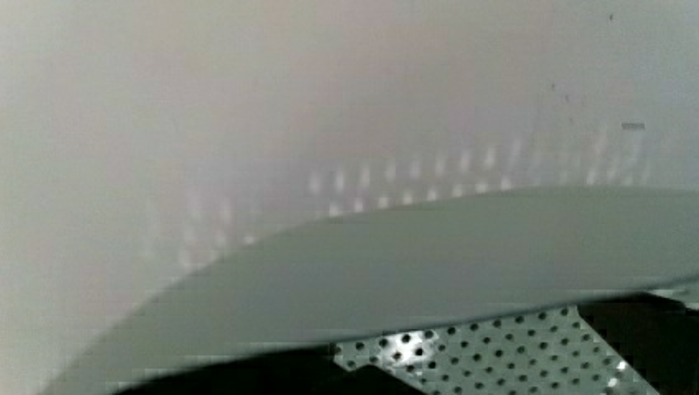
- What's the depth to pixel [666, 328]?
- Around 12.8 cm.
- how far is it pixel [648, 311] to pixel [666, 328]
- Around 0.8 cm.
- How far off is pixel [648, 311] from whoever took this picture?
- Around 13.6 cm.
- What's the range from the camera to pixel [670, 367]?
- Around 12.5 cm.
